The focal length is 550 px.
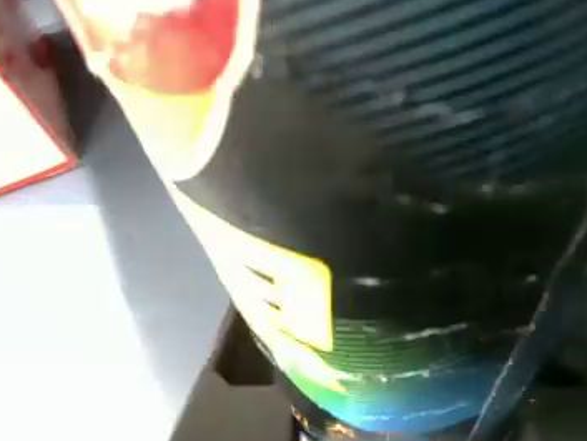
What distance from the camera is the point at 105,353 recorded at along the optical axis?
0.661ft

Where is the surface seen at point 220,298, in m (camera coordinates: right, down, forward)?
(-0.026, 0.029, 0.204)

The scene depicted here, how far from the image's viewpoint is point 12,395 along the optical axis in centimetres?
19.9

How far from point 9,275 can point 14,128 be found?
0.187 ft

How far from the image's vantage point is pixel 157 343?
0.200 meters

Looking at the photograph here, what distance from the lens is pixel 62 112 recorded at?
25.5 centimetres

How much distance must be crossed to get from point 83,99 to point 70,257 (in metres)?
0.084

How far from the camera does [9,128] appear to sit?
0.218 meters

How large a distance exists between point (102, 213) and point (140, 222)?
1.8 centimetres

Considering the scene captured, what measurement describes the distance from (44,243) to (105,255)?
0.028m

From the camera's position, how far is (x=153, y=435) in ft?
0.602

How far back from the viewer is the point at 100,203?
9.30 inches

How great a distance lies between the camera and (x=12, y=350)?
0.683 ft

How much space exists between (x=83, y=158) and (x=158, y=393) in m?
0.114

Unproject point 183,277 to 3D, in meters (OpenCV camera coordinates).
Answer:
(-0.041, 0.021, 0.212)

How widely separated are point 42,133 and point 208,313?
0.099m

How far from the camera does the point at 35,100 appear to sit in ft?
0.734

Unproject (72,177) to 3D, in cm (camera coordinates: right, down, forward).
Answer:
(-9.4, -1.9, 24.6)
